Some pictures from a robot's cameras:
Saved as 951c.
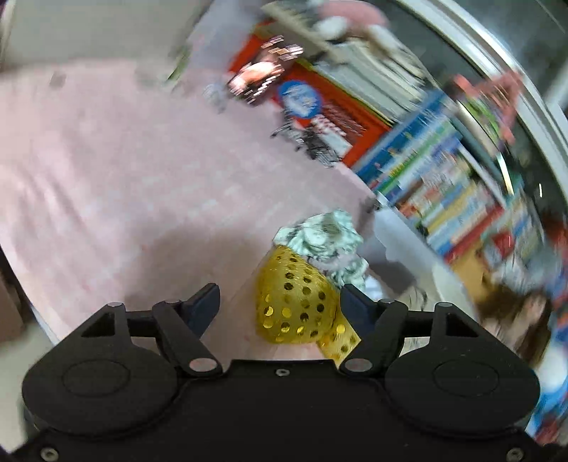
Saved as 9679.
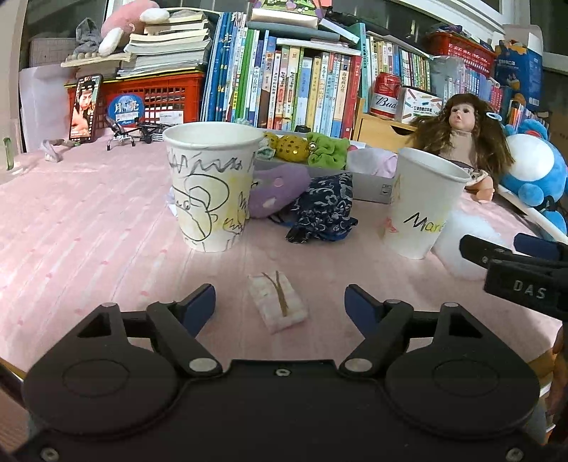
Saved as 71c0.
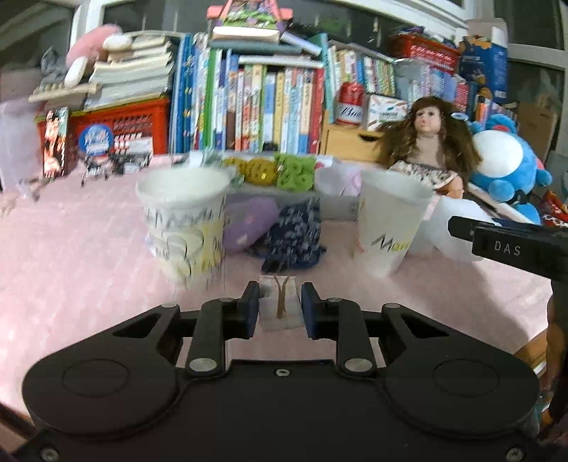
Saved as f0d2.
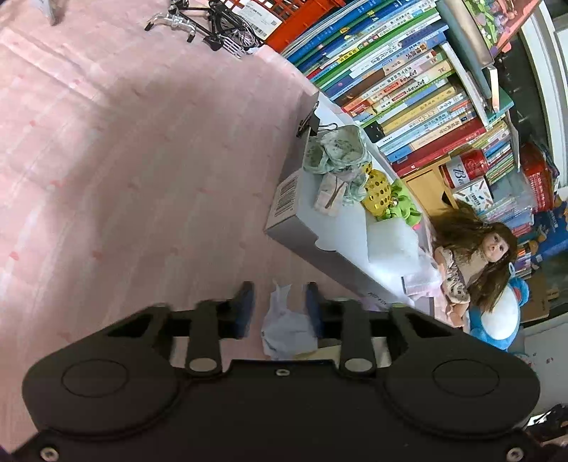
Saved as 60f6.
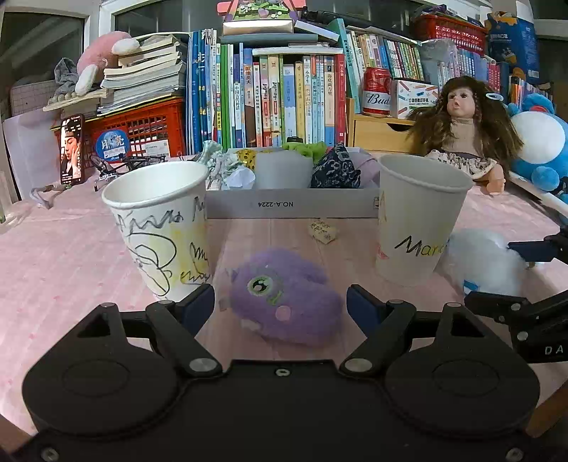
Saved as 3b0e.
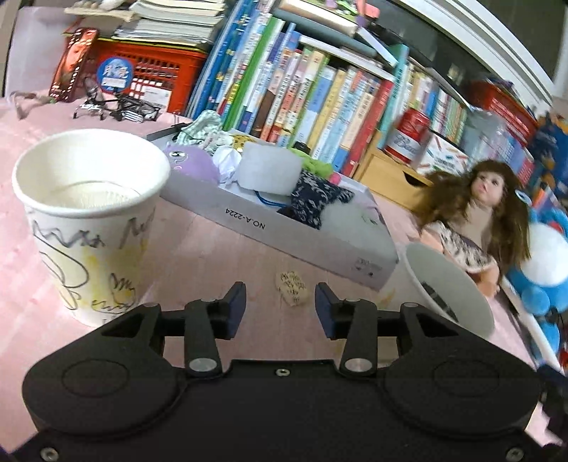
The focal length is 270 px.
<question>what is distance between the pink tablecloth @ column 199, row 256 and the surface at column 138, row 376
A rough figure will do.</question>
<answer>0.15 m</answer>
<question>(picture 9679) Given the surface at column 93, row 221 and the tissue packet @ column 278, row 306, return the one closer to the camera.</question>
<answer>The tissue packet @ column 278, row 306</answer>
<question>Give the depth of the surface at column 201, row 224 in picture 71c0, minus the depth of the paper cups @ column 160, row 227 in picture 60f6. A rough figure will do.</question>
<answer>0.04 m</answer>
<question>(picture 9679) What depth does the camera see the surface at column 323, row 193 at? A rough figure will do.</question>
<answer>0.24 m</answer>
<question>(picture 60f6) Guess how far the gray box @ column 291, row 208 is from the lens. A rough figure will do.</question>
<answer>0.29 m</answer>
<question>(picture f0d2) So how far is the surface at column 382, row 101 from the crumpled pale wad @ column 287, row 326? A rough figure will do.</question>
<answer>0.43 m</answer>
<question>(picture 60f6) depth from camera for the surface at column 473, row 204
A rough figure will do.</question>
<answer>0.33 m</answer>
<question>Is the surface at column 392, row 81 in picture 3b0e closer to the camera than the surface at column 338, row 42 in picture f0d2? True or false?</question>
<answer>False</answer>
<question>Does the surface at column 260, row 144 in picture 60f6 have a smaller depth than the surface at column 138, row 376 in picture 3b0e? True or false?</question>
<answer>False</answer>
